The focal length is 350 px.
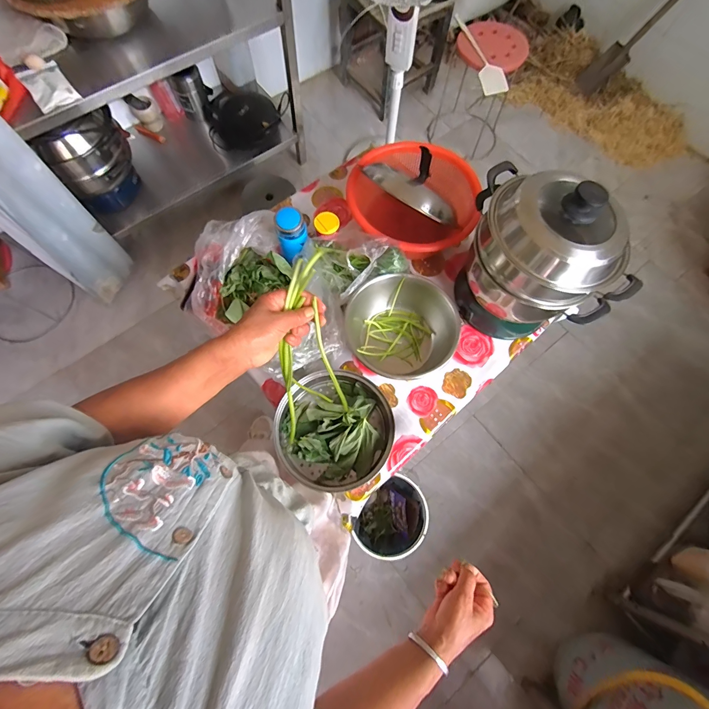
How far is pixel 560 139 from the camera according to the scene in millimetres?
2025

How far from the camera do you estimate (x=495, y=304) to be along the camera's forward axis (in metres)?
0.882

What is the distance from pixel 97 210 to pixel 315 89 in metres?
1.515

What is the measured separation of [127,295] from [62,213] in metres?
0.455

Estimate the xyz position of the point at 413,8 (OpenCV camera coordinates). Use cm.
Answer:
(19.8, -116.7, 118.8)

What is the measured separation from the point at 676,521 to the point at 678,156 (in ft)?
5.797

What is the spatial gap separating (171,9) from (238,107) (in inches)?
15.61

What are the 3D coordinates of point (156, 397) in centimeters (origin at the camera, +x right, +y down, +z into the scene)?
(-21.6, 4.7, 38.4)

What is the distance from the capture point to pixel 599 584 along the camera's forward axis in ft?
4.085

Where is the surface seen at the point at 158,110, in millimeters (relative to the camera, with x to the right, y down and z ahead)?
(-984, -1226, 1769)

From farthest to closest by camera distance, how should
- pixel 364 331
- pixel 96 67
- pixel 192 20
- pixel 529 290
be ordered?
pixel 192 20 → pixel 96 67 → pixel 364 331 → pixel 529 290

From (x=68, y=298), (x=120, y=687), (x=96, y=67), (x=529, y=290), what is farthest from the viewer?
(x=68, y=298)

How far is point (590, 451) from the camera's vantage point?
4.495ft

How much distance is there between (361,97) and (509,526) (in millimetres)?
2439

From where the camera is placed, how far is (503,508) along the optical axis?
4.520 feet

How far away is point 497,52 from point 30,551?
2.115 m

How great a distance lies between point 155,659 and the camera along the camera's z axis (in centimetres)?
19.5

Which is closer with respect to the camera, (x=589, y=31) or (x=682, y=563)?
(x=682, y=563)

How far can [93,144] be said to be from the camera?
1.312 meters

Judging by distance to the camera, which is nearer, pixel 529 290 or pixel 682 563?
pixel 529 290

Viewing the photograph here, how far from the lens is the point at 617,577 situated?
4.047 feet

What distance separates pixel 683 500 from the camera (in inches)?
49.30
